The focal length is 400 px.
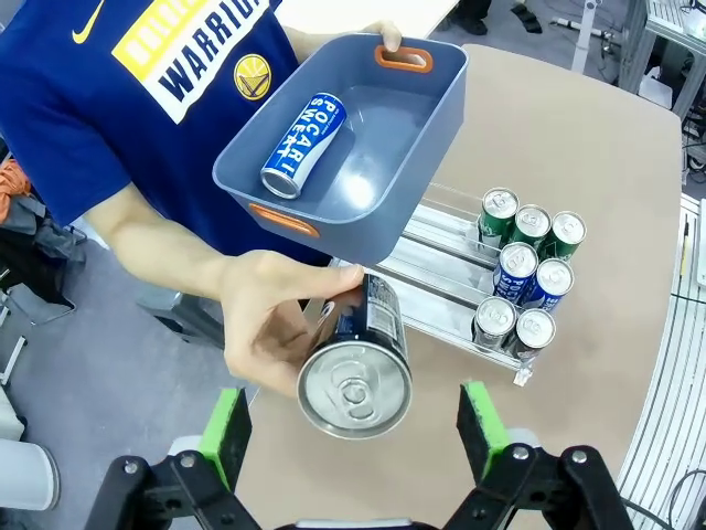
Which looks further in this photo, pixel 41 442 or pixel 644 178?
pixel 41 442

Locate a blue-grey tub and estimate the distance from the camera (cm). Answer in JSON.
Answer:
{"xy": [370, 183], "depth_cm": 46.4}

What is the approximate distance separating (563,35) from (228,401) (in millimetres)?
2912

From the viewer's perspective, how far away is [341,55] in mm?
486

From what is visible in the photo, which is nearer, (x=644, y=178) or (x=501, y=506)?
(x=501, y=506)

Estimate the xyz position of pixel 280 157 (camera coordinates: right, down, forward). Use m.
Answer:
(-0.081, -0.120, 0.418)

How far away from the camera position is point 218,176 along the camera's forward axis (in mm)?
383

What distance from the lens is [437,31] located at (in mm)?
2277

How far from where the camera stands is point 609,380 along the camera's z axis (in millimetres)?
527

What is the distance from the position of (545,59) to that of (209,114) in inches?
92.72

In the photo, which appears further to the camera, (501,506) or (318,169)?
(318,169)

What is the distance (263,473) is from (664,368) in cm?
79.1

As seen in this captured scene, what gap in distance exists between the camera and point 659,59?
4.936 feet

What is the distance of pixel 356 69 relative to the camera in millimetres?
506

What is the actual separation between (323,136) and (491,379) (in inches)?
16.79

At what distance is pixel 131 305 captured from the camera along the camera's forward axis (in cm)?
182.7

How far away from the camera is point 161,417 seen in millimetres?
1549

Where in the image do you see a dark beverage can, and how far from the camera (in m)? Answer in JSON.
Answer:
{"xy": [359, 363], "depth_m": 0.195}

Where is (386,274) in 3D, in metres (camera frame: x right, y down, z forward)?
(0.054, 0.011, 0.674)
